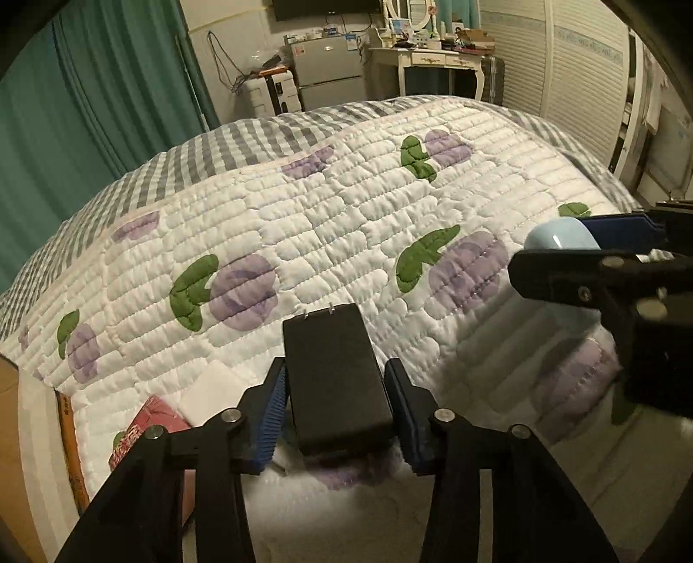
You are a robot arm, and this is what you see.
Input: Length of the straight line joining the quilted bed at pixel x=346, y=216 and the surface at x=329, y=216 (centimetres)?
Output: 1.2
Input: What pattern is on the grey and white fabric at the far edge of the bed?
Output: A checked pattern
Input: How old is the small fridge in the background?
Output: The photo can't show how old the fridge is.
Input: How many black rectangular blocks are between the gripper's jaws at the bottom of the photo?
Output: There is one black block between the jaws.
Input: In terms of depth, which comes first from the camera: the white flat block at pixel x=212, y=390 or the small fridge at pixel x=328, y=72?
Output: white flat block
